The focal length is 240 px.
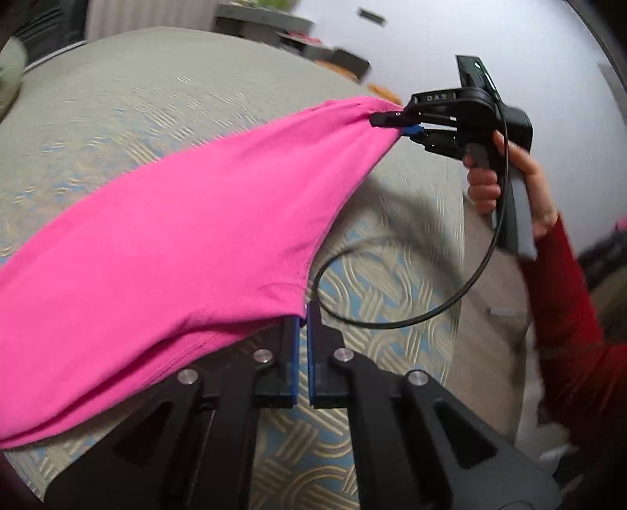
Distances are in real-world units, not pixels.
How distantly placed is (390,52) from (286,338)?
2.598 meters

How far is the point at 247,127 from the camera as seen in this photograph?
0.281 meters

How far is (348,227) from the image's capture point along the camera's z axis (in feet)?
0.796

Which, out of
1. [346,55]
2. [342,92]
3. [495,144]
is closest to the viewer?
[495,144]

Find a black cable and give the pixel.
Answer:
[456, 297]

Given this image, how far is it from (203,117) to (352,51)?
2.411 m

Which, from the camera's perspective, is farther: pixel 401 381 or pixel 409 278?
pixel 409 278

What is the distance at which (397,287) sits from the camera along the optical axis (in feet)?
0.718

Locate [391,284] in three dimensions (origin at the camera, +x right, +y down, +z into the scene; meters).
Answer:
(0.084, 0.033, 0.219)

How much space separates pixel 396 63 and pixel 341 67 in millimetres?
553

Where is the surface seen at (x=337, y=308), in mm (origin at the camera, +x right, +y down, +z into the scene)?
(27, 46, 185)

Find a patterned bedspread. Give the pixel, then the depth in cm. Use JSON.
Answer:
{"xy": [117, 117], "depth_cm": 23.1}

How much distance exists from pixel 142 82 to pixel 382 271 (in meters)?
0.514

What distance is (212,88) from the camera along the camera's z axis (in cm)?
32.8

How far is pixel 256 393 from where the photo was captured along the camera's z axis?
0.229 feet

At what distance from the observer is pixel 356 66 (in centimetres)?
180.2

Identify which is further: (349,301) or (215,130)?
(215,130)

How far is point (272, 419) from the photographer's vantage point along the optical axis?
11.7 cm

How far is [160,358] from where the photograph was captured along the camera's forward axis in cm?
11.5
